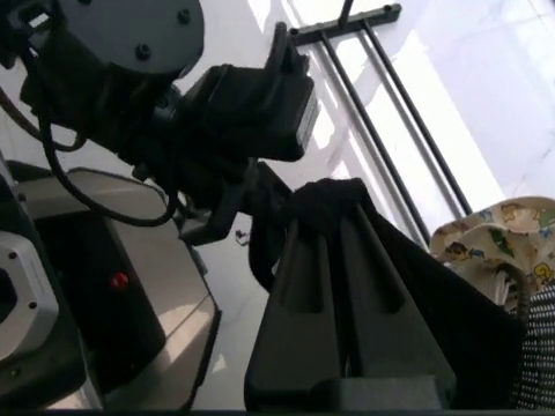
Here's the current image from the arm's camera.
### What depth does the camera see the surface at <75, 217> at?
Around 65.4 cm.

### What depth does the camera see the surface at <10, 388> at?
Around 38.3 cm.

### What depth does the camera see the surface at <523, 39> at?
Around 115.5 cm.

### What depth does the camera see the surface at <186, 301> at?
Around 63.4 cm.

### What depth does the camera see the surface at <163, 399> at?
Around 59.1 cm.

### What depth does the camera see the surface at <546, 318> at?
Around 73.0 cm.

